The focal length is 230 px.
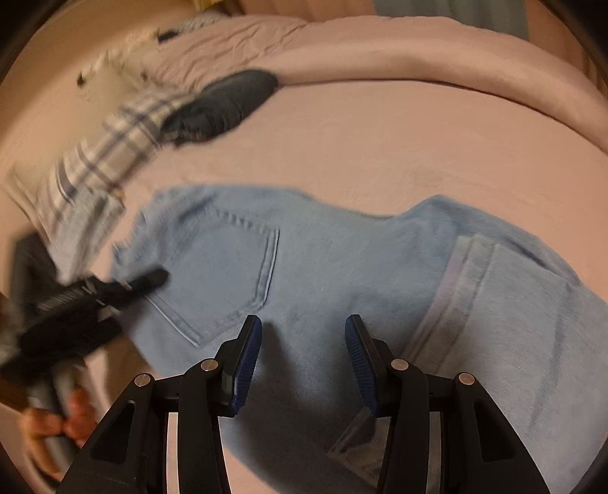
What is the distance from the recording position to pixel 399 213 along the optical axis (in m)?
0.161

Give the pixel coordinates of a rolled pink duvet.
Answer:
(418, 57)

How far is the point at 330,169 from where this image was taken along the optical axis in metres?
0.213

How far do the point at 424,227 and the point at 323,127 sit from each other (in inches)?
7.70

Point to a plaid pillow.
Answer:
(99, 152)

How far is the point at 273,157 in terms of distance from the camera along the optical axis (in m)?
0.258

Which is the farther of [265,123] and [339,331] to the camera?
[265,123]

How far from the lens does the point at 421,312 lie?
11.7 centimetres

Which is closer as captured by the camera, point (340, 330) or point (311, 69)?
point (340, 330)

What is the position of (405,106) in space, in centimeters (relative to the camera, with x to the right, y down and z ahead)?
(13.5, -19.7, 23.8)

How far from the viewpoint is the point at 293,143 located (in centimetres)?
26.1

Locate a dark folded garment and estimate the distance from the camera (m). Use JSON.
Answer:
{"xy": [224, 103], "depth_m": 0.325}

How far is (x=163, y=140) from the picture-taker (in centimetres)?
46.9

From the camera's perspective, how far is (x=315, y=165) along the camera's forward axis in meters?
0.224

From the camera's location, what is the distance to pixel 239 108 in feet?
1.107

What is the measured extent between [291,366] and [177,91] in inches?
27.61

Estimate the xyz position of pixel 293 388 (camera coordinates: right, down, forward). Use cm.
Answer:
(-0.4, 7.2, 11.6)

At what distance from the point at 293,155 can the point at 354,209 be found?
0.123 meters

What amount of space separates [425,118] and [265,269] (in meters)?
0.250
